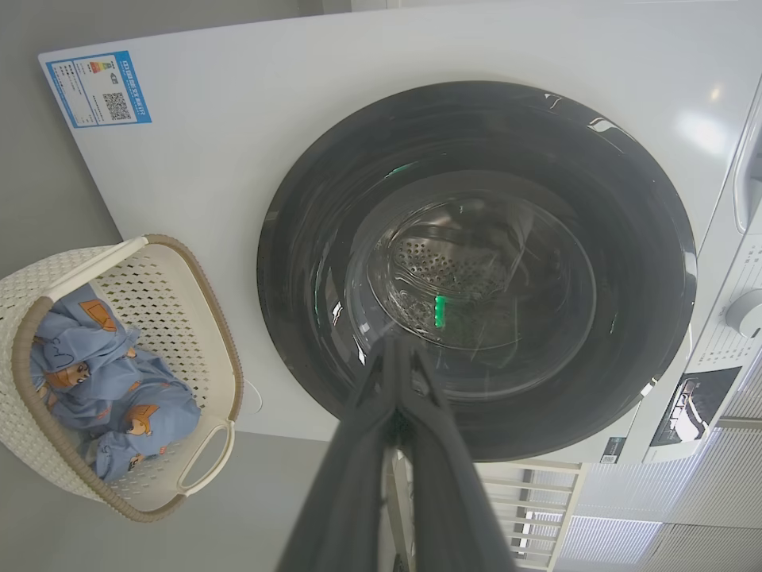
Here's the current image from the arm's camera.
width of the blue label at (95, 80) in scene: 7 cm
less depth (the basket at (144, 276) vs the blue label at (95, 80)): the blue label
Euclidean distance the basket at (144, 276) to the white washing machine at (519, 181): 44 cm
